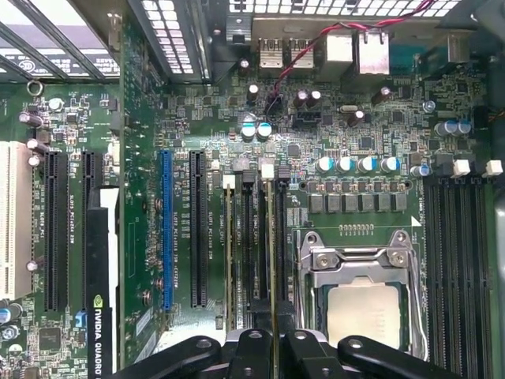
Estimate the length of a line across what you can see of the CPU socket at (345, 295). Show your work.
Actual span ≈ 7.6 cm
Edge pixels: (297, 296), (420, 294)
Apparent span = √((420 - 297)² + (296 - 294)²) = 123 px
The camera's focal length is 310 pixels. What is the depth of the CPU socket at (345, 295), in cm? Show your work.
Distance from the camera = focal length × actual span / apparent span = 310 × 7.6 / 123 = 19.2 cm
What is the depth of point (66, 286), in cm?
18.0
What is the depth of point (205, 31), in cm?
14.9
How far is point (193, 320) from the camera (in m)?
0.18
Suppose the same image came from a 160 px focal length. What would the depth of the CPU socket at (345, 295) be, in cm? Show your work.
Distance from the camera = focal length × actual span / apparent span = 160 × 7.6 / 123 = 9.9 cm
